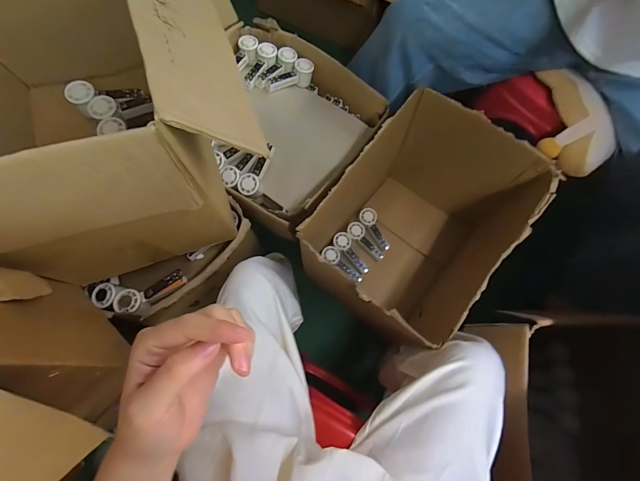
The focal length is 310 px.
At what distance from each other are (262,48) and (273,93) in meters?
0.144

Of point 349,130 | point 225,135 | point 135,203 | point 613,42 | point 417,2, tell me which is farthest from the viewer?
point 349,130

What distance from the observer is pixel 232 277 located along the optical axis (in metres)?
0.563

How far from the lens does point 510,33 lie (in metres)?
0.710

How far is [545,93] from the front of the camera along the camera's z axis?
2.403ft

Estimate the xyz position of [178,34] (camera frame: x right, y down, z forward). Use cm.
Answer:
(-18.7, -27.3, 41.8)

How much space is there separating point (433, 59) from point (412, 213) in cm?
45.5

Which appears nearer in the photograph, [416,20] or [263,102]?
[416,20]

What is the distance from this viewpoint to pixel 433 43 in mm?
756

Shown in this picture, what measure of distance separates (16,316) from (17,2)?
68.0cm

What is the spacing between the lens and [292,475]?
36.1cm

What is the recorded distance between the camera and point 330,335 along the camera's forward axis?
0.949 m

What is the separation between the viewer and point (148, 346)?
0.616 feet

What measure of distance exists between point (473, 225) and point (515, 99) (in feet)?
1.149

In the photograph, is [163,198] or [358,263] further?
[358,263]

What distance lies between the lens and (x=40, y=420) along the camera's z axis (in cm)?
36.5

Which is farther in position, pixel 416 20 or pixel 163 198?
pixel 416 20

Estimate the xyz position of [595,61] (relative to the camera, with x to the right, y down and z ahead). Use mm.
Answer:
(576, -374, 657)

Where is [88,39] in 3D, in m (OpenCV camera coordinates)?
(-0.609, -0.527, 0.826)

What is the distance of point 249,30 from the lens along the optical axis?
0.945m

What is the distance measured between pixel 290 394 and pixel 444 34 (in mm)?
827

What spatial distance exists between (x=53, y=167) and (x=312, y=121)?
74.0cm

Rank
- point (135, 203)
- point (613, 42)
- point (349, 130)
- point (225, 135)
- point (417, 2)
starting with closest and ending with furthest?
point (225, 135)
point (135, 203)
point (613, 42)
point (417, 2)
point (349, 130)
